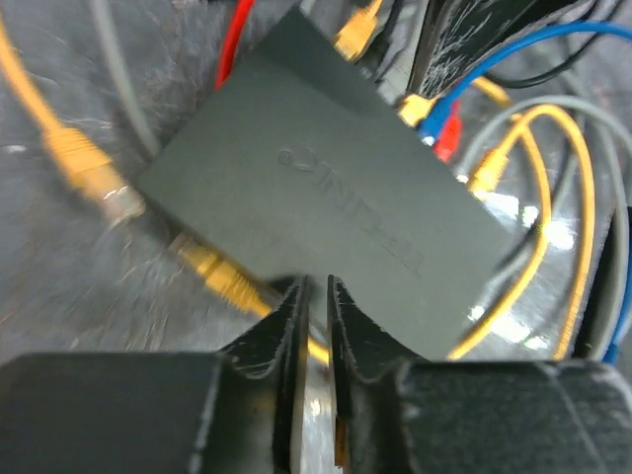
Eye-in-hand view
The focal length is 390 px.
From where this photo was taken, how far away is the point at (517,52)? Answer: roughly 25.7 centimeters
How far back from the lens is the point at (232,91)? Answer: roughly 14.6 centimeters
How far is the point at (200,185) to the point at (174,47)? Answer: roughly 7.6 centimeters
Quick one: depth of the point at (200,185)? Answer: roughly 14.0 centimeters
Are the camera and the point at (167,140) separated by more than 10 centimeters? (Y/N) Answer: Y
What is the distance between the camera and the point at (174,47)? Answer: roughly 17.1 centimeters
